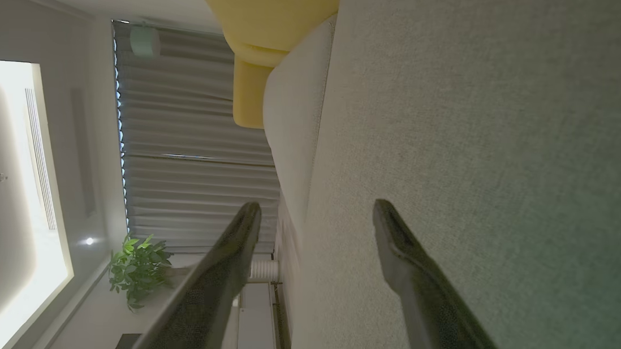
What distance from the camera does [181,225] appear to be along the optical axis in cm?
395.0

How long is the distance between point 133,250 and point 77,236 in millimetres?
675

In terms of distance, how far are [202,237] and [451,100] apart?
4369 millimetres

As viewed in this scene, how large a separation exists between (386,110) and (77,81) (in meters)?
3.983

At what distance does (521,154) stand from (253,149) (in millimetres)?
3827

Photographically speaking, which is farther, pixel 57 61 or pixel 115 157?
pixel 115 157

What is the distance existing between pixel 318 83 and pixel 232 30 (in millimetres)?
774

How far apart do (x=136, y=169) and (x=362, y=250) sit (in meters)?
4.116

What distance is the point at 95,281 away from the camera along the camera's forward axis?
10.781ft

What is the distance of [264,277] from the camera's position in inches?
130.89

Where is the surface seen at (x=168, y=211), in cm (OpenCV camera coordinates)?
(-197.1, 51.4, 385.5)

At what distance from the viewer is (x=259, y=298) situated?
9.580ft

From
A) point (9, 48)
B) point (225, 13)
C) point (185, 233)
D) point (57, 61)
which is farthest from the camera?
point (185, 233)

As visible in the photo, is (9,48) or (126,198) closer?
(9,48)

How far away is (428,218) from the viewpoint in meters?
0.155

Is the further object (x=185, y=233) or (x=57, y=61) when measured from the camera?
(x=185, y=233)

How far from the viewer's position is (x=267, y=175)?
12.974 feet

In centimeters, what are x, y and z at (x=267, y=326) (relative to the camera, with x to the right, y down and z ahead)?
(-41.2, 144.9, 257.4)

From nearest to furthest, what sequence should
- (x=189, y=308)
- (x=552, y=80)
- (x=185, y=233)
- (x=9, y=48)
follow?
(x=189, y=308) → (x=552, y=80) → (x=9, y=48) → (x=185, y=233)

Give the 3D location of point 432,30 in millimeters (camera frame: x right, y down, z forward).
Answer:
(72, -85, 166)

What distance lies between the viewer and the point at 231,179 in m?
3.886

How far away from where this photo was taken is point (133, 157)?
3580mm

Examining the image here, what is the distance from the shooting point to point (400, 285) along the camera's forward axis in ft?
0.251
